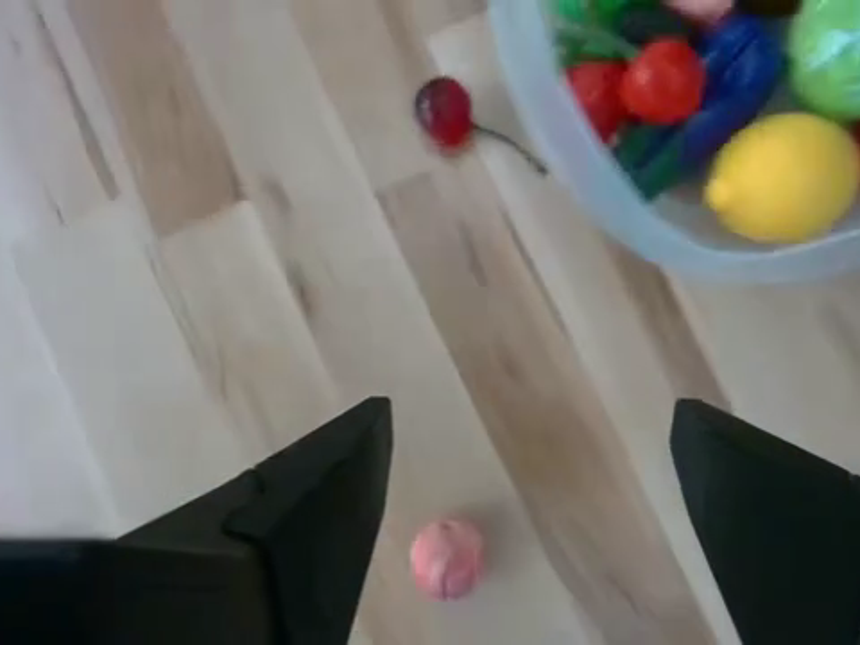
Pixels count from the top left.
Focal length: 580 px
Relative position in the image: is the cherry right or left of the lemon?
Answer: Left.
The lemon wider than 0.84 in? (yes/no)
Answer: Yes.
